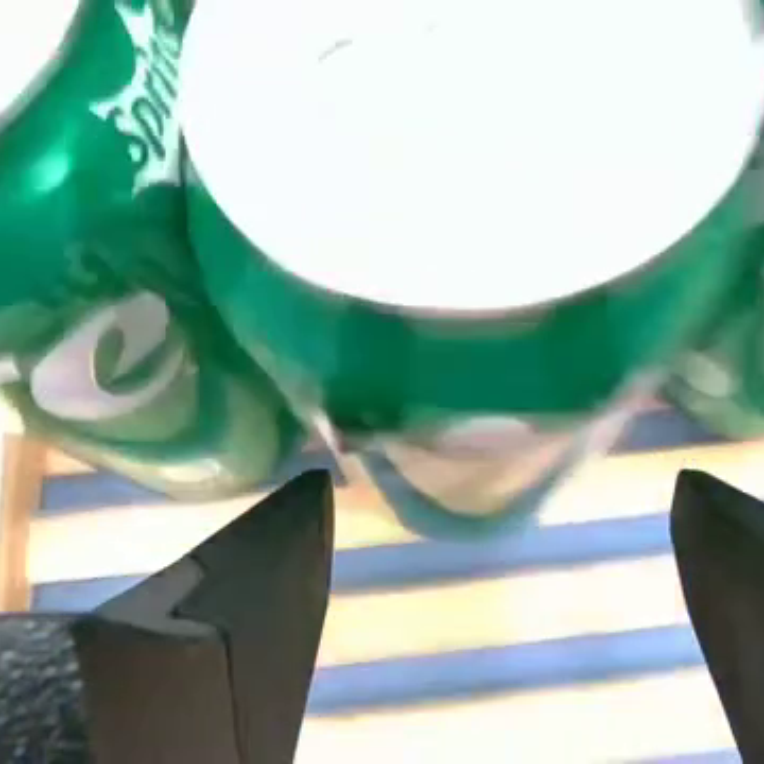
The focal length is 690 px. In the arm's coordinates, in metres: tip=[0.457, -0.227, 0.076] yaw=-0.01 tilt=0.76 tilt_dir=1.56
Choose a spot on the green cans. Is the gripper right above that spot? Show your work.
Green cans: at (480, 234)
Going straight down, the gripper lands at: (487, 562)
Error right in the image ≈ -0.007 m
Error up in the image ≈ 0.010 m
Image right, in the arm's axes = (cos(yaw), sin(yaw)) = (cos(-0.01), sin(-0.01)) = (1.000, -0.010)
Image up, in the arm's axes = (-sin(yaw), cos(yaw)) = (0.010, 1.000)
Move = error right × image right + error up × image up = -0.007 × (1.000, -0.010) + 0.010 × (0.010, 1.000) = (-0.007, 0.010) m
New position = tip + move = (0.457, -0.227) + (-0.007, 0.010) = (0.450, -0.217) m
Distance to move = √((-0.007)² + 0.010²) = 0.012 m
Lined up (within 0.02 m)? 0.012 < 0.02, so yes
